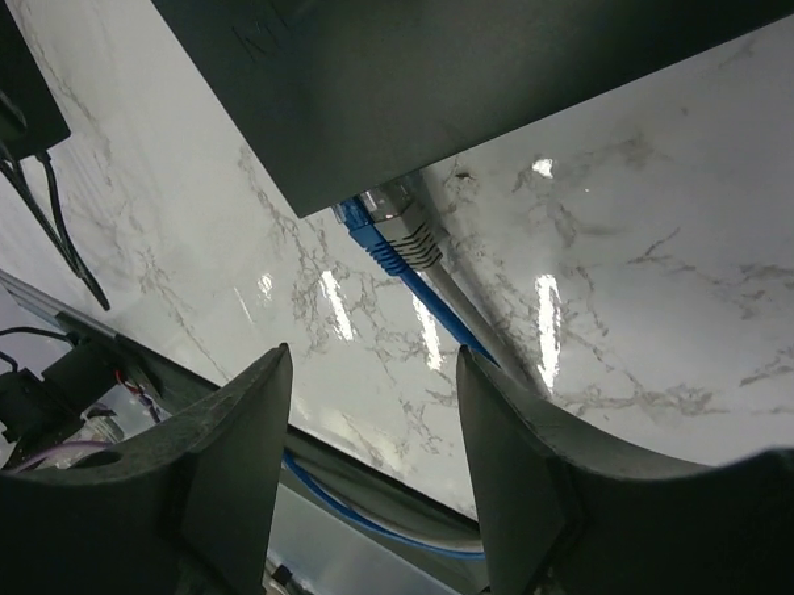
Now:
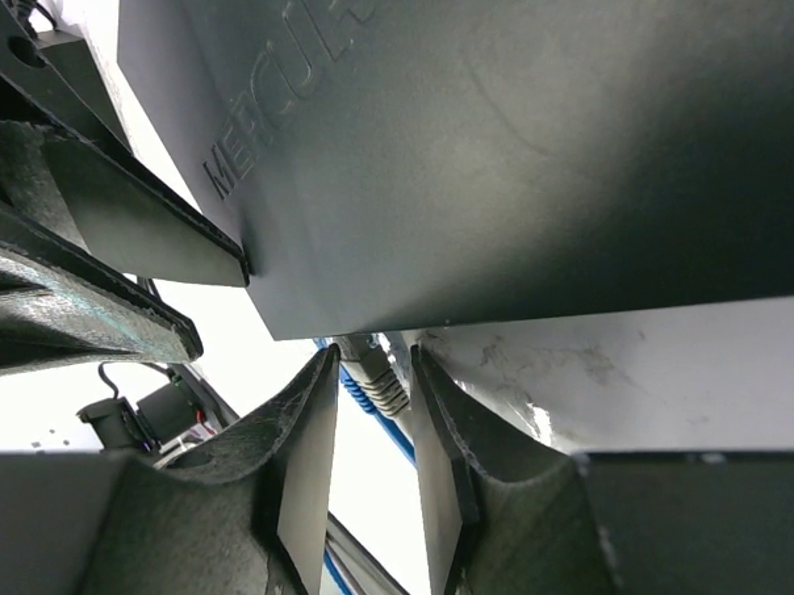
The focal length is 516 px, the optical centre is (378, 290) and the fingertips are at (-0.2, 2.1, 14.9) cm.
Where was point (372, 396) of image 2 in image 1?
[409, 251]
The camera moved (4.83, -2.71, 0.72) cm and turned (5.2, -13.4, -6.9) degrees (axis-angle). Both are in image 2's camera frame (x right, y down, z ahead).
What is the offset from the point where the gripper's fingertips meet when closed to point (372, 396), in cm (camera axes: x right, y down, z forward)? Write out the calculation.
Same point in image 1: (409, 251)
Lens distortion: small
Without the rotation = (409, 251) rotated by (-5.2, 13.4, 6.9) degrees = (536, 309)
Shift in x = 536 - 372 = 164 px
Pixels from centre = 536 - 378 = 158 px
Depth = (focal length * move right - pixels from centre * move ahead) / shift = (516 * 4.83 - 158 * 0.72) / 164 = (2492.28 - 113.76) / 164 = 2378.52 / 164 = 14.5 cm
Right of the camera = (x - centre x) * depth / focal length = (372 - 378) * 14.5 / 516 = -0.2 cm
Down from the camera = (y - centre y) * depth / focal length = (396 - 290) * 14.5 / 516 = 3.0 cm
From the fingertips = (right, down, depth) - fingertips = (-0.2, 3.0, 14.5) - (-0.2, 2.1, 14.9) = (0.0, 0.9, -0.4) cm
Between the fingers? yes
